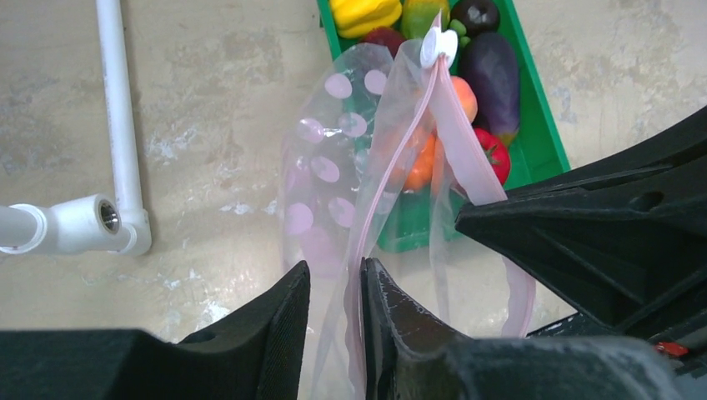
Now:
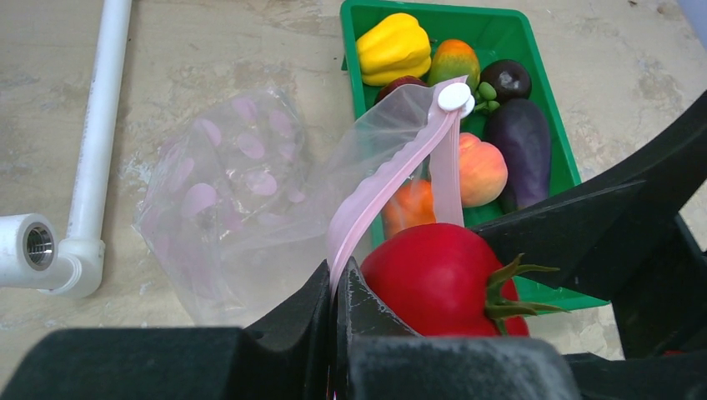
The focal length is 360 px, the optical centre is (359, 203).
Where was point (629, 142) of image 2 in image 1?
[604, 56]
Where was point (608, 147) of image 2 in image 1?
[582, 64]
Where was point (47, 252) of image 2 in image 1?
[115, 220]
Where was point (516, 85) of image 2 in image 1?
[484, 18]
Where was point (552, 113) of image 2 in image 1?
[519, 41]
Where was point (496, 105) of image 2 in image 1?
[467, 40]
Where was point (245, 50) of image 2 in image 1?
[229, 21]
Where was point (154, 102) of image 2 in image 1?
[159, 84]
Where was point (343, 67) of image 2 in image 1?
[321, 25]
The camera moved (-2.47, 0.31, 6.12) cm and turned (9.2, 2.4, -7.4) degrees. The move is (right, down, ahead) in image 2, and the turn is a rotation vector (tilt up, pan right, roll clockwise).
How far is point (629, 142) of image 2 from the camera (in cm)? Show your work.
In image 1: (604, 56)
Lens distortion: small
With the camera's turn undone = (604, 56) rotated by (-9.2, -2.4, 7.4) degrees = (585, 152)
Shift in x = 585 - 629 = -44 px
Pixels from centre = 585 - 359 = 226 px
Depth = (focal length * move right - pixels from centre * move ahead) / shift = (360 * (-2.47) - 226 * 6.12) / (-44) = (-889.2 - 1383.12) / (-44) = -2272.32 / (-44) = 51.6 cm
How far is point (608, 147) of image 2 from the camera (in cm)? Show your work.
In image 1: (582, 64)
Lens distortion: small
With the camera's turn undone = (582, 64) rotated by (-9.2, -2.4, 7.4) degrees = (565, 156)
Shift in x = 565 - 608 = -43 px
Pixels from centre = 565 - 359 = 206 px
Depth = (focal length * move right - pixels from centre * move ahead) / shift = (360 * (-2.47) - 206 * 6.12) / (-43) = (-889.2 - 1260.72) / (-43) = -2149.92 / (-43) = 50.0 cm
